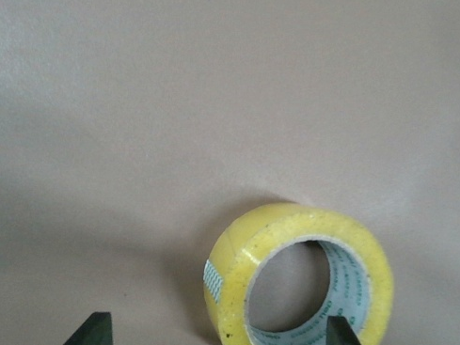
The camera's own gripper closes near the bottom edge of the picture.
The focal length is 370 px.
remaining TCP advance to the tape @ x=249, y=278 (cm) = 3
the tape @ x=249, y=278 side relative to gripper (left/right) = right
